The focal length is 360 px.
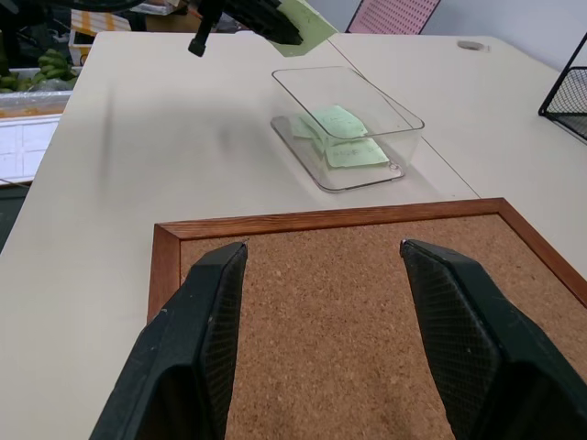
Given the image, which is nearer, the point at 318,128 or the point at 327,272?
the point at 327,272

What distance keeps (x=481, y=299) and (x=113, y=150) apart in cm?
32.7

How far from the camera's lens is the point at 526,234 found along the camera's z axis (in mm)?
284

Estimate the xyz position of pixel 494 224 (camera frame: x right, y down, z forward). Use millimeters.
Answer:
(168, 3, 293)

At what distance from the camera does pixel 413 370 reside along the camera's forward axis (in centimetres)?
19.0

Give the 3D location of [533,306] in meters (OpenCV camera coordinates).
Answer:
(0.158, 0.056, 0.231)

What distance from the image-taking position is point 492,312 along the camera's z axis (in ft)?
0.209

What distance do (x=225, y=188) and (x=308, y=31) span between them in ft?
0.485

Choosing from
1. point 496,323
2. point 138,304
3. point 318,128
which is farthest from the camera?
point 318,128

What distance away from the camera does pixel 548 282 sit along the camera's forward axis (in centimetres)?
24.9

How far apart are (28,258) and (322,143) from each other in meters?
0.245

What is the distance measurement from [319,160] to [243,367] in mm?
191

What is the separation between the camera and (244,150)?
33.5cm

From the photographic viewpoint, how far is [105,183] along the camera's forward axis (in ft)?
0.931

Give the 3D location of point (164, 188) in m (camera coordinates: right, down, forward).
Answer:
(-0.097, -0.025, 0.281)

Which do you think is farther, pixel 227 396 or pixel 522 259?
pixel 522 259

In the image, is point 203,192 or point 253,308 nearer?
point 253,308

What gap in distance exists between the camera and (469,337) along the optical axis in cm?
6.5

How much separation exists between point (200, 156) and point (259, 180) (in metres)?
0.064

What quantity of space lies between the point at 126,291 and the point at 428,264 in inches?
7.19

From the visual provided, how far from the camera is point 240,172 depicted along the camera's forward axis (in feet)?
1.006

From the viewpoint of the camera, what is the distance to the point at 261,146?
341 mm

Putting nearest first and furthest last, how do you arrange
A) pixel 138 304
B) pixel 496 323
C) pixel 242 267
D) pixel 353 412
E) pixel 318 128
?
pixel 496 323
pixel 242 267
pixel 353 412
pixel 138 304
pixel 318 128
